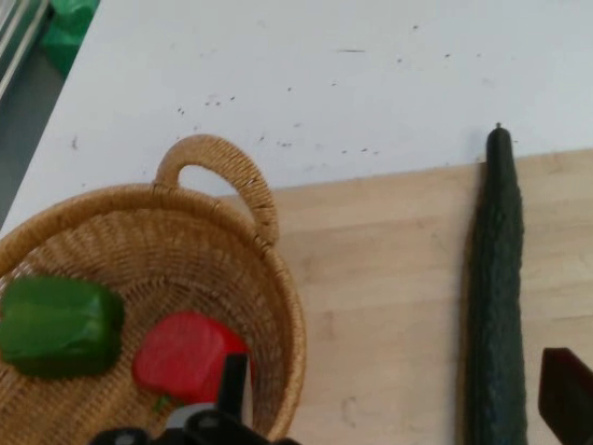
Quick check: width of the pepper at pixel (58, 329)? Use a full sentence. -> The physical width of the pepper at pixel (58, 329) comes out to 8.2cm.
How far away from the viewer does the pepper at pixel (58, 329) sit? Use a full sentence. -> The camera is separated from the pepper at pixel (58, 329) by 45.8cm.
Could you estimate how far the cucumber at pixel (496, 444) is from the camera? Use a full sentence. -> From the lens, the cucumber at pixel (496, 444) is about 40.5cm away.
What distance separates the pepper at pixel (58, 329) from the cucumber at pixel (496, 444)? Use a full sentence. -> Measured in 3D, the distance from the pepper at pixel (58, 329) to the cucumber at pixel (496, 444) is 30.0cm.
